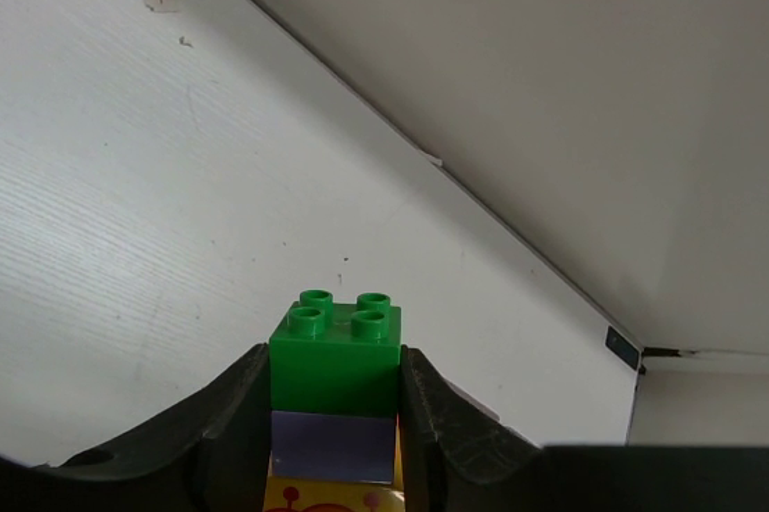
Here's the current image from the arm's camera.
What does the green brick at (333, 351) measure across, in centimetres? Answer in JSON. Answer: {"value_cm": 3.1}
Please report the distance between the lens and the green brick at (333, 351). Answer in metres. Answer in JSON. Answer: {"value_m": 0.131}
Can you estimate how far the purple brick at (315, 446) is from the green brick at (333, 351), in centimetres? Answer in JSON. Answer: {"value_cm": 2.6}
